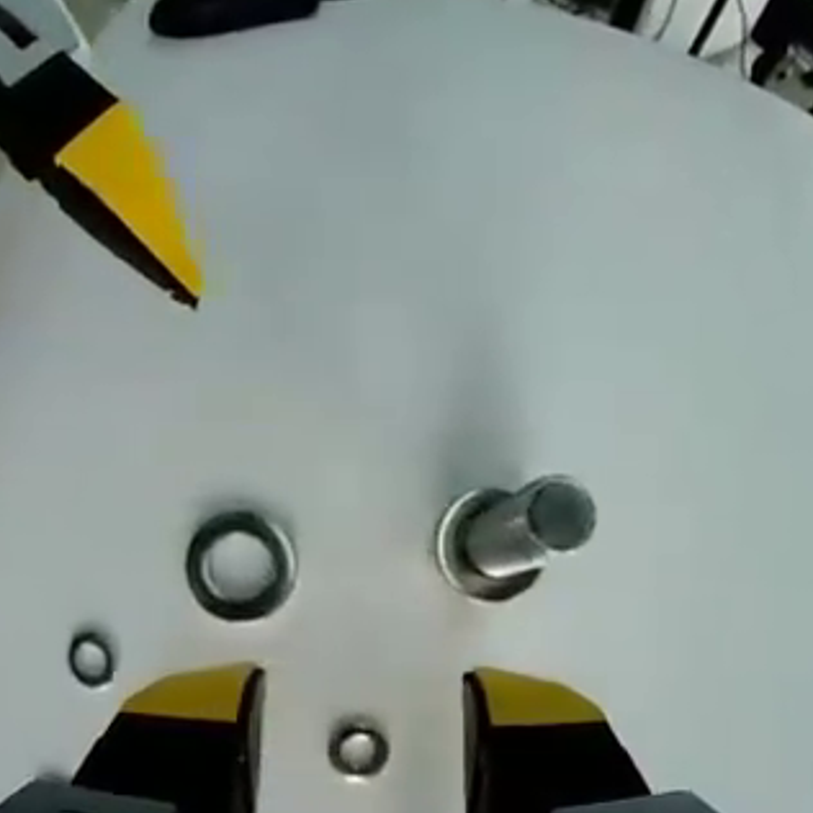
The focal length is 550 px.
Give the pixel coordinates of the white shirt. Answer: not in this picture
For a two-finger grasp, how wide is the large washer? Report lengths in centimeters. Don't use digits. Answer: three centimetres
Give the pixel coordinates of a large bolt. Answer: x=513, y=526
